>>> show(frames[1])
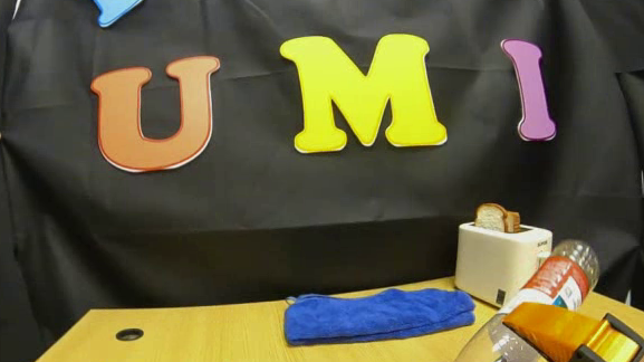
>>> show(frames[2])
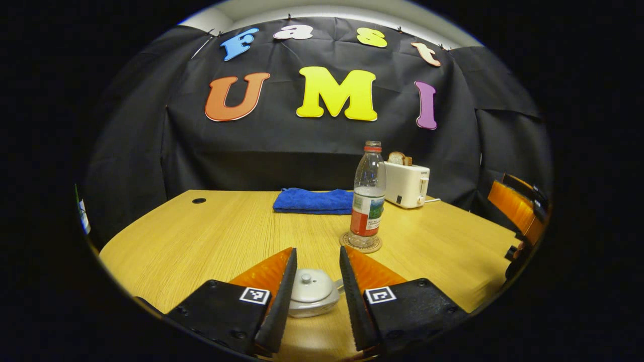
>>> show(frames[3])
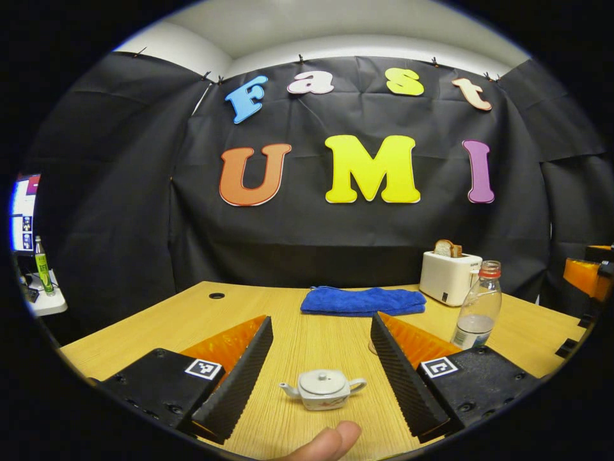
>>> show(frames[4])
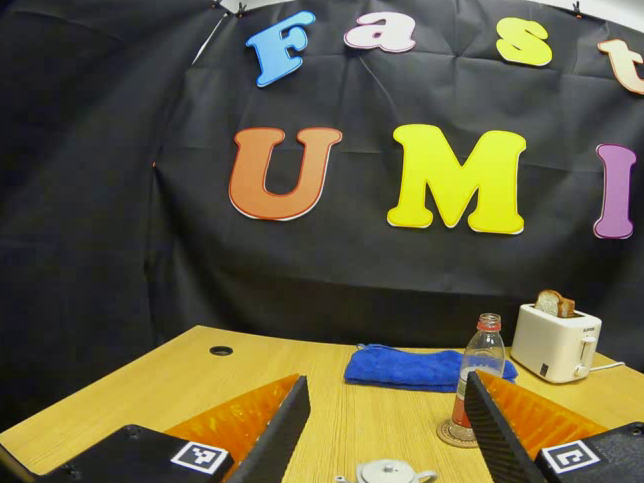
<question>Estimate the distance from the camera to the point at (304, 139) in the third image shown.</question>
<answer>74.0 cm</answer>
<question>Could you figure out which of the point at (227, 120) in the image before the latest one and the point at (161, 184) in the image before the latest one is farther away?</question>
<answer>the point at (227, 120) in the image before the latest one</answer>
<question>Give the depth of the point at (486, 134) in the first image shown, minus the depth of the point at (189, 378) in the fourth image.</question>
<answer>27.2 cm</answer>
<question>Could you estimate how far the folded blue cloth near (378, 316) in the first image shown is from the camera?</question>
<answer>57.1 cm</answer>
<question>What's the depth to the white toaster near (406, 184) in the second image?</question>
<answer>46.2 cm</answer>
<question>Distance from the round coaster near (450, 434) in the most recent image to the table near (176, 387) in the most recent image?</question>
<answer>45.7 cm</answer>
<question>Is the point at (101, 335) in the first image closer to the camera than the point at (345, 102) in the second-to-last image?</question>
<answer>yep</answer>
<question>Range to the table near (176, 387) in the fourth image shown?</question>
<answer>47.1 cm</answer>
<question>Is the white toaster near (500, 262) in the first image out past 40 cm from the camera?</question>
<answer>yep</answer>
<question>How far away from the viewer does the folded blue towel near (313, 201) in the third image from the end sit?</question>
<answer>48.5 cm</answer>
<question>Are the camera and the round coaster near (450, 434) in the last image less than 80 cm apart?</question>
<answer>yep</answer>
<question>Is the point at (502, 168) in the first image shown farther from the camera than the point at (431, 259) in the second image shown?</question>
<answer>yep</answer>
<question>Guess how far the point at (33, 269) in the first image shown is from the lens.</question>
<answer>58.5 cm</answer>
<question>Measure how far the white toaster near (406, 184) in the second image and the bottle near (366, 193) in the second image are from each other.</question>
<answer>29.7 cm</answer>
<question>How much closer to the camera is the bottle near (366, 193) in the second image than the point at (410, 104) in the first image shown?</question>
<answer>52.0 cm</answer>
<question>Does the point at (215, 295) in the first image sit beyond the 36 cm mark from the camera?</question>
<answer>yep</answer>
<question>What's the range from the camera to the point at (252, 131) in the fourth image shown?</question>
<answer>84.9 cm</answer>
